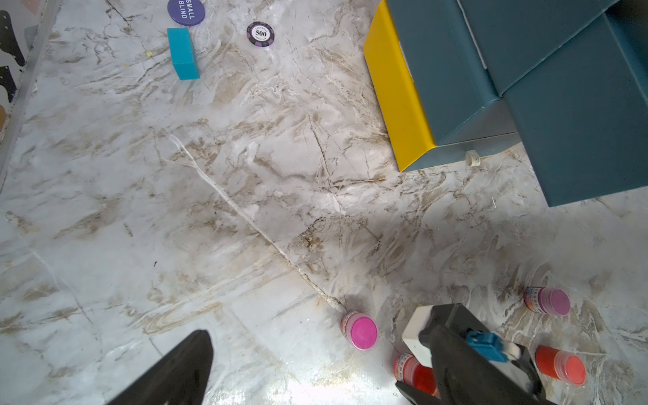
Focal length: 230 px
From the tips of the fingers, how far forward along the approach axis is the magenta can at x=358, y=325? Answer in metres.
0.100 metres

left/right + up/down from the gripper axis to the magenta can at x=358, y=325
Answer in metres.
right: 0.041 metres, down: 0.120 metres

